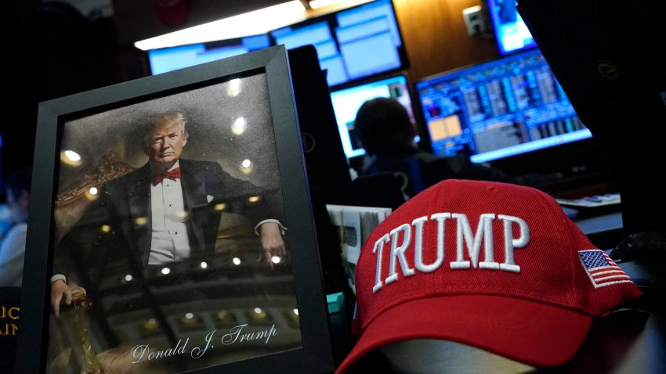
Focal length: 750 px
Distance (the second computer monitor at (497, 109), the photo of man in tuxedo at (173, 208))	157.7 centimeters
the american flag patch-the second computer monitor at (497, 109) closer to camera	the american flag patch
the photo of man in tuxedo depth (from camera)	67.0 centimeters
